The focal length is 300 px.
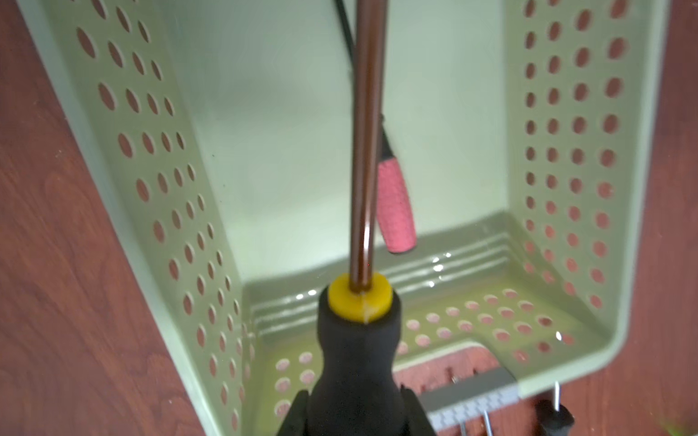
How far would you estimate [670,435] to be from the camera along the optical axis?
1.097 feet

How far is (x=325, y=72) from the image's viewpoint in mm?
180

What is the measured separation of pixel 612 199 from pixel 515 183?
66mm

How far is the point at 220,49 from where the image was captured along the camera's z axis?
16.9 cm

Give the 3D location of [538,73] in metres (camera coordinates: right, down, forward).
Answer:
(0.110, -0.078, 0.175)

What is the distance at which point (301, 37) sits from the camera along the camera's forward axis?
0.174m

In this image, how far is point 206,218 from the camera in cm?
17.0

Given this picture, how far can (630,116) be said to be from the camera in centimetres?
13.3

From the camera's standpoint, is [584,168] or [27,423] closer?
[584,168]

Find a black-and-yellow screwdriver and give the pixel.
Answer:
[358,370]

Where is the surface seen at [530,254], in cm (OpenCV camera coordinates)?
(12.7, 2.4, 20.9)

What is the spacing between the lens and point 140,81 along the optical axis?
0.439 feet

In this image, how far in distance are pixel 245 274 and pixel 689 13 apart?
0.354m

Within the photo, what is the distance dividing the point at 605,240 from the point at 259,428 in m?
0.203

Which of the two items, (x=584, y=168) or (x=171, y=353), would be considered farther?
(x=584, y=168)

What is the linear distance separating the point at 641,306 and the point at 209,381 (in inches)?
14.40

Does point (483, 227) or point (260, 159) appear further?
point (483, 227)

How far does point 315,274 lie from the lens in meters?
0.209
